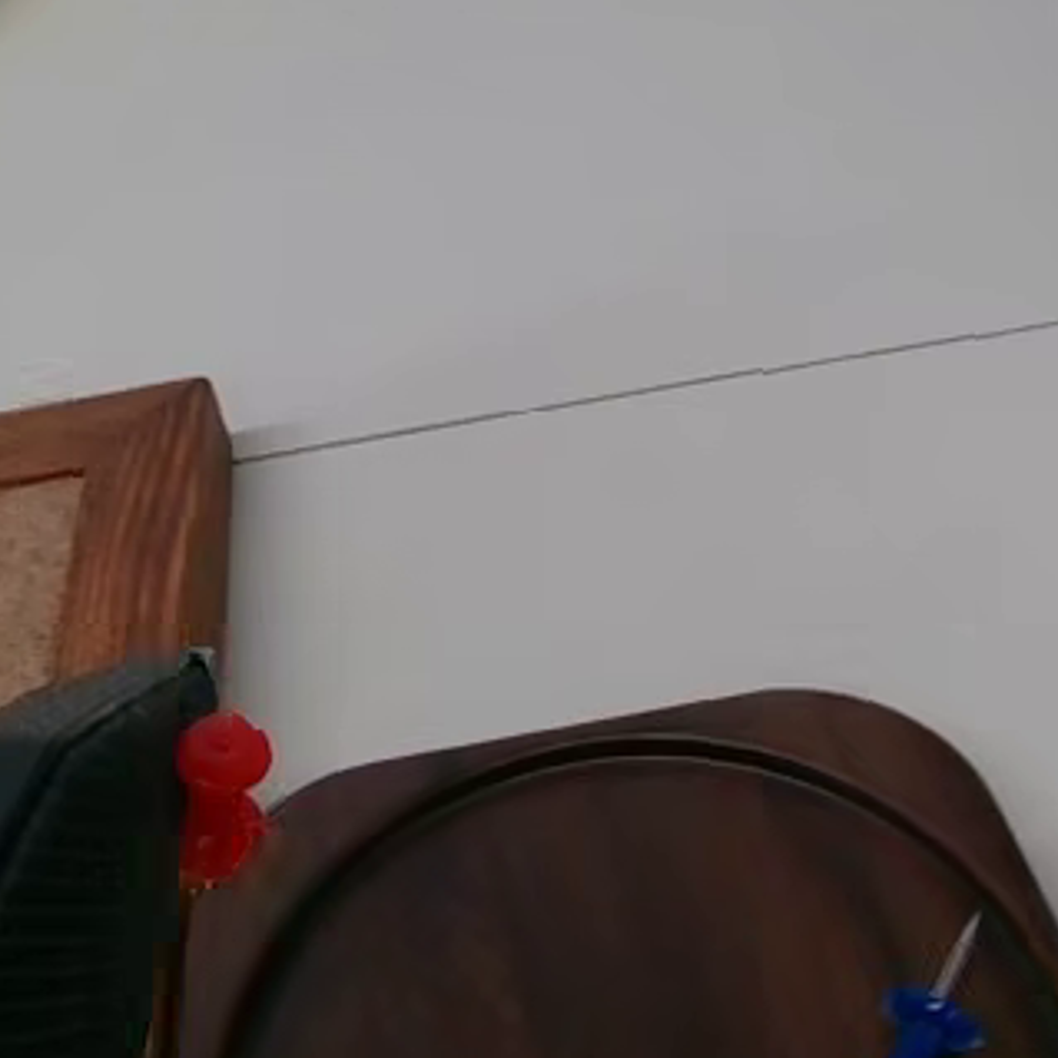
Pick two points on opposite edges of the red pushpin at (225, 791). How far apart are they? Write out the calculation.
Actual span ≈ 1.2 cm
Opposite edges: (225, 711), (225, 880)
Span in the image = 880 − 711 = 169 px
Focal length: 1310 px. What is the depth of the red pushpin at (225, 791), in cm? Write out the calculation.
Depth = focal length × actual span ÷ span in the image = 1310 × 1.2 ÷ 169 = 9.3 cm
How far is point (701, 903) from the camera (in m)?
0.148
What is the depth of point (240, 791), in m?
0.095
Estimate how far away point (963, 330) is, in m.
0.223
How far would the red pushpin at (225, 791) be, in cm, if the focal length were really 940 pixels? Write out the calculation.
Depth = focal length × actual span ÷ span in the image = 940 × 1.2 ÷ 169 = 6.7 cm
